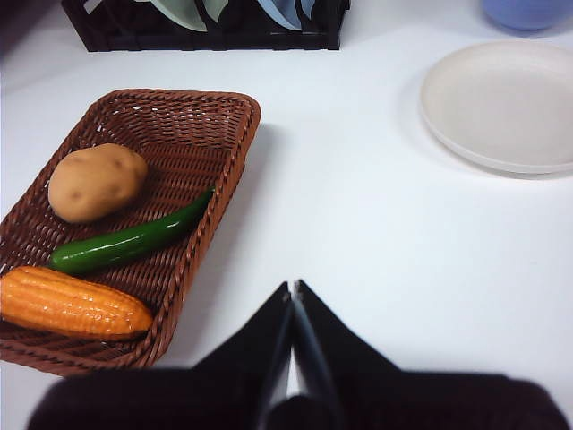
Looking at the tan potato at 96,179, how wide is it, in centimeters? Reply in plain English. The estimated width of the tan potato at 96,179 is 5.9 cm.
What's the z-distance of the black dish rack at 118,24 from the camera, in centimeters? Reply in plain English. Along the camera's viewing axis, the black dish rack at 118,24 is 59.5 cm out.
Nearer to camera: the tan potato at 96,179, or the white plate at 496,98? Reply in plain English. Checking the tan potato at 96,179 against the white plate at 496,98, the one with less depth is the tan potato.
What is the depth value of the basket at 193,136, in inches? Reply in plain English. The distance from the camera to the basket at 193,136 is 17.4 in.
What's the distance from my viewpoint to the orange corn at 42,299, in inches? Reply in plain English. The z-distance from the camera to the orange corn at 42,299 is 11.7 in.
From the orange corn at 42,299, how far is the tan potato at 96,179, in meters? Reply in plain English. The straight-line distance between the orange corn at 42,299 and the tan potato at 96,179 is 0.108 m.
